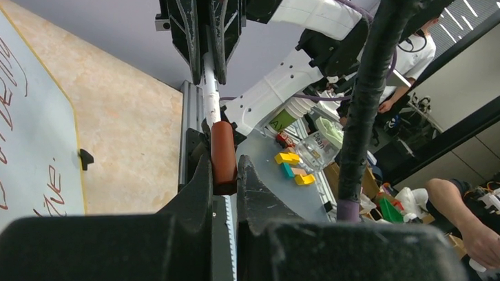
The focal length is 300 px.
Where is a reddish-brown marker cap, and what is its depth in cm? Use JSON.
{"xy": [224, 161], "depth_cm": 13.3}
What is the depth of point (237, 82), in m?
0.941
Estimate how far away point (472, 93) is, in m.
3.979
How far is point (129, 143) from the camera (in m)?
0.604
